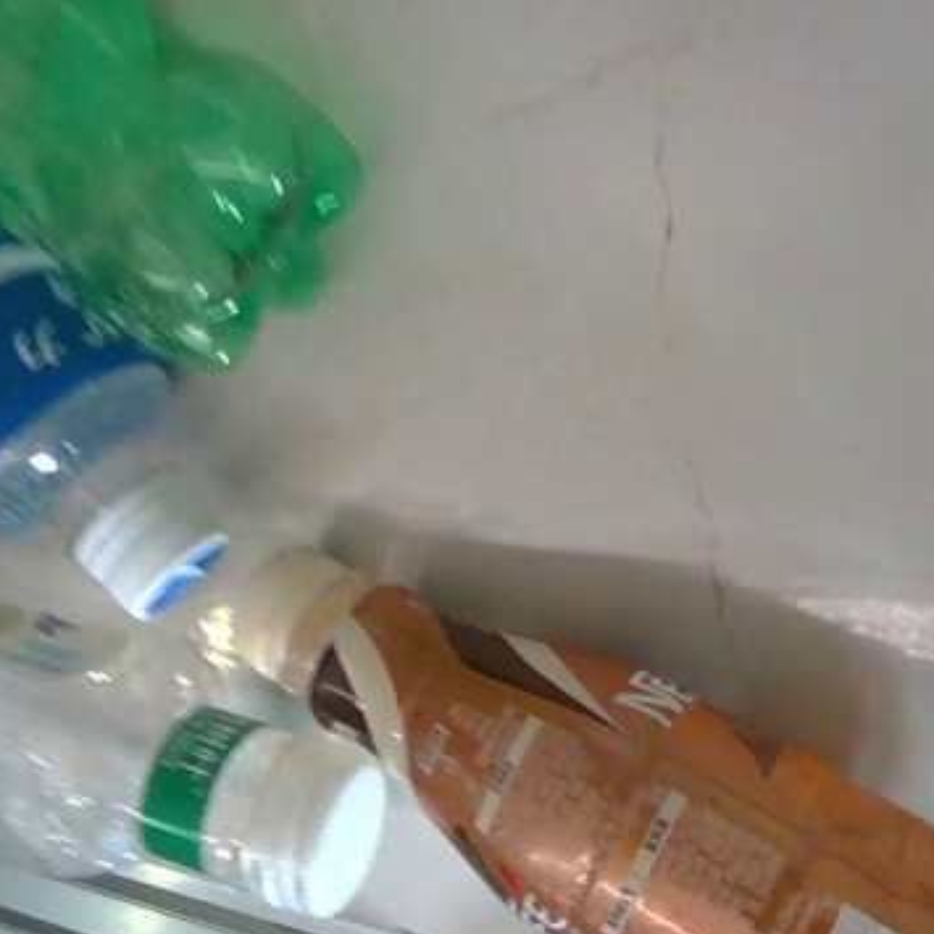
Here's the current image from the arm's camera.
(1) If the green bottle at (48, 93) started tipping sideways toward the brown bottle at (677, 840), which side of the green bottle at (48, 93), left or right as the camera sees it, would need a brace?
(a) right
(b) left
Solution: (a)
(2) Which word, right or left, makes 'the green bottle at (48, 93) is not to the ___ of the gripper' false from the camera's view?
(a) left
(b) right
Solution: (a)
(3) A graduated filter darkens the photo progressively toward its bottom edge. Which of the green bottle at (48, 93) or the brown bottle at (677, 840) gets darkened more?
(a) the green bottle
(b) the brown bottle
Solution: (b)
